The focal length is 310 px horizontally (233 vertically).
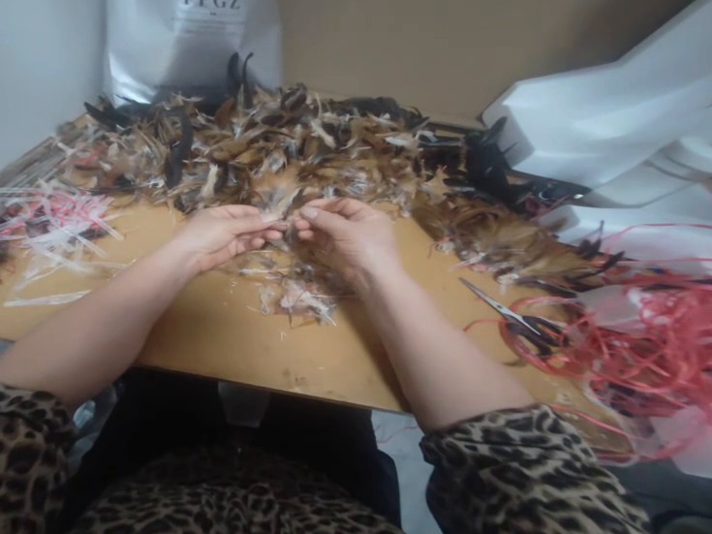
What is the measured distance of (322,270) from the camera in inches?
15.22

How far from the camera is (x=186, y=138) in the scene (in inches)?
13.04

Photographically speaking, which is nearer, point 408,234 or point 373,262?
point 373,262

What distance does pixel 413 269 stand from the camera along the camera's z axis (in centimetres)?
45.9

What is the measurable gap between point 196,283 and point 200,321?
0.061 metres

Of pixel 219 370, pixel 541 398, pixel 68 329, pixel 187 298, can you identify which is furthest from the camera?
pixel 541 398

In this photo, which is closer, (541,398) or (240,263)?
(240,263)

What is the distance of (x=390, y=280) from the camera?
29.2 centimetres

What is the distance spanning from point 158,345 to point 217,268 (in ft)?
0.426

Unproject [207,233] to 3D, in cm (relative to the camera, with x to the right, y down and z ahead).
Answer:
(-13.3, -4.2, 25.8)

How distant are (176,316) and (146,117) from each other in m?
0.374

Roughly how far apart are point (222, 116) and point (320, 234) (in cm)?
27.9

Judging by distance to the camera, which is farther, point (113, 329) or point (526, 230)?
point (526, 230)

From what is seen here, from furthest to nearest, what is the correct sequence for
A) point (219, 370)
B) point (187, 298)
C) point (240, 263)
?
point (240, 263) → point (187, 298) → point (219, 370)

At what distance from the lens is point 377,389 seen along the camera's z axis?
321 mm

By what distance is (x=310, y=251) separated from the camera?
1.306ft

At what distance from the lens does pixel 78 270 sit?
25.4 centimetres

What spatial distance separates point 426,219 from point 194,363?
405 mm

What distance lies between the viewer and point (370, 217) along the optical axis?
1.024ft

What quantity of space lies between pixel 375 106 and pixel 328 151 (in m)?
0.356

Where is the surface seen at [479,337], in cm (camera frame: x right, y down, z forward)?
(13.0, 10.7, 41.9)

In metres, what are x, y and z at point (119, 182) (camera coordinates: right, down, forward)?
(-0.310, -0.157, 0.338)

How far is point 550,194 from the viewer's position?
0.684 meters
